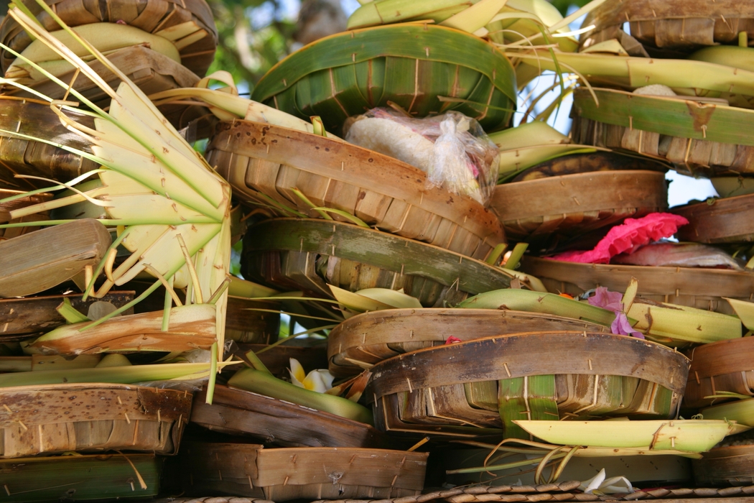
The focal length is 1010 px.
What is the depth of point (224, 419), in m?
0.615
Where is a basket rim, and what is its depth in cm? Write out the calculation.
Position in the image: (531, 361)
Edges: (371, 369), (688, 358)
Span in the image = √((688 - 371)² + (369 - 358)²) = 317 px
Physical span ≈ 18.1 cm
Depth = focal length · physical span / span in the image = 1010 · 18.1 / 317 = 57.7 cm
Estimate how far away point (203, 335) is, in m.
0.574
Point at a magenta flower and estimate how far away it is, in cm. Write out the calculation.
Position in the image: (617, 308)
Edges: (597, 287), (636, 338)
Span in the image = √((636 - 597)² + (338 - 287)²) = 64 px
Physical span ≈ 4.0 cm
Depth = focal length · physical span / span in the image = 1010 · 4.0 / 64 = 63.1 cm
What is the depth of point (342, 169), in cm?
63.8
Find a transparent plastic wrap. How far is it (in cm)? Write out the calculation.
Position in the image: (433, 147)
Edges: (350, 120), (497, 169)
Span in the image = √((497 - 350)² + (169 - 120)²) = 155 px
Physical span ≈ 10.5 cm
Depth = focal length · physical span / span in the image = 1010 · 10.5 / 155 = 68.4 cm
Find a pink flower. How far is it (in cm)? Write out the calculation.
Position in the image: (627, 238)
Edges: (554, 259), (683, 218)
Span in the image = √((683 - 554)² + (259 - 218)²) = 135 px
Physical span ≈ 9.5 cm
Depth = focal length · physical span / span in the image = 1010 · 9.5 / 135 = 71.1 cm
